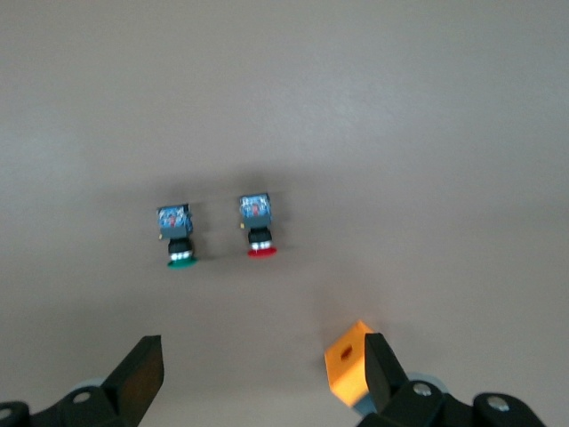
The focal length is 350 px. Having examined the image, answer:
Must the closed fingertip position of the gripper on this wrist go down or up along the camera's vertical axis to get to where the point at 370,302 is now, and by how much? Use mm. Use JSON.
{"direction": "down", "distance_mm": 60}

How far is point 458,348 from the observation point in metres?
0.48

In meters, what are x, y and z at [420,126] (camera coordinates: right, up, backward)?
(0.166, 0.109, -0.424)

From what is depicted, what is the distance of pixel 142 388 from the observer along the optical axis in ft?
0.42

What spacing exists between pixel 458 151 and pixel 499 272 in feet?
0.57

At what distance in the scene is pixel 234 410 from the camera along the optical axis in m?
0.50

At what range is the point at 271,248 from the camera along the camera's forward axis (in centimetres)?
44.2

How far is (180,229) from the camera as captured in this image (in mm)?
424

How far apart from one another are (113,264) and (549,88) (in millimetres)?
598

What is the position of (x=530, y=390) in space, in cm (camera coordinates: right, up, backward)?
(35.2, -25.5, -49.3)

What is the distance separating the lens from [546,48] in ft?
1.33

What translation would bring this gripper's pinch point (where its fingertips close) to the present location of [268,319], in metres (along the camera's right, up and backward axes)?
(-0.015, -0.085, -0.312)

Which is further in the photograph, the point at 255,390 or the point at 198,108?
the point at 255,390

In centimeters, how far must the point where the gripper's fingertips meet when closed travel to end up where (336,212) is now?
29.9

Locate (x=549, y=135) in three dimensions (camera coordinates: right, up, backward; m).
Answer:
(0.328, 0.099, -0.424)

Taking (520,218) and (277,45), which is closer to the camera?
(277,45)

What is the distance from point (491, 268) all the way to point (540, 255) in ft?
0.22

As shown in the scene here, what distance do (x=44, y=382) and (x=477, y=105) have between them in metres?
0.70

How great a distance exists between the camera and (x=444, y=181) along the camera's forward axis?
43.7cm

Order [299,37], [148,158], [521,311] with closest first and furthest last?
[299,37], [148,158], [521,311]

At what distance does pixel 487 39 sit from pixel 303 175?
27.0cm

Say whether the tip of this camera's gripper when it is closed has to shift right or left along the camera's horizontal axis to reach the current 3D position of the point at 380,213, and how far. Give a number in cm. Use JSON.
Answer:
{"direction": "right", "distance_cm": 13.2}

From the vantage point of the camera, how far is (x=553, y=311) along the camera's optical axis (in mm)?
469

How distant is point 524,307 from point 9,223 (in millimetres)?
704

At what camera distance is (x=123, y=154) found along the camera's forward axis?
43.4cm

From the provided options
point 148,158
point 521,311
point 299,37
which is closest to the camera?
point 299,37

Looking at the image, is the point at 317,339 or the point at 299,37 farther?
the point at 317,339
